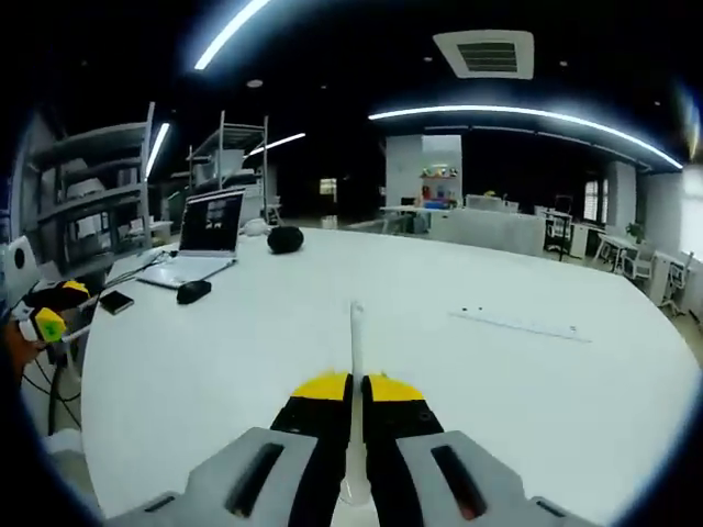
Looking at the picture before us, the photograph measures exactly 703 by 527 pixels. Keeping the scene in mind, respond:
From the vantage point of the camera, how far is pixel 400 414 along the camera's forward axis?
6.7 cm

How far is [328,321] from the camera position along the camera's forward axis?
1.208ft

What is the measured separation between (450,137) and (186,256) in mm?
4128

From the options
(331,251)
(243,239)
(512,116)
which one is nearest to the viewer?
(331,251)

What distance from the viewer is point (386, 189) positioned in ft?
18.123

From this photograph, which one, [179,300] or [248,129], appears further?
[248,129]

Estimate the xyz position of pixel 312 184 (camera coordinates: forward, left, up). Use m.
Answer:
(5.377, 1.083, 1.957)

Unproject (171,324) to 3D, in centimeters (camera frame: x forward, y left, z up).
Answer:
(32.0, 34.4, -11.1)

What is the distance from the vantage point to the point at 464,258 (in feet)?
2.312

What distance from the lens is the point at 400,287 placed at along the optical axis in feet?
1.644

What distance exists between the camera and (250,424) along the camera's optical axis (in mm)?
169

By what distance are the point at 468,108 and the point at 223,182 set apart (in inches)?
140.86

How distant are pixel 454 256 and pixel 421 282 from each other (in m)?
0.292

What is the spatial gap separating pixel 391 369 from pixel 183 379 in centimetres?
26.6

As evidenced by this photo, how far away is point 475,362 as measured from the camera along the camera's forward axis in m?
0.251

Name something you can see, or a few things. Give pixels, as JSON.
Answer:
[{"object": "white spoon", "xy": [356, 329]}]

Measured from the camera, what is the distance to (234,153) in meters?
2.303

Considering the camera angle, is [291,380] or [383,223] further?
[383,223]
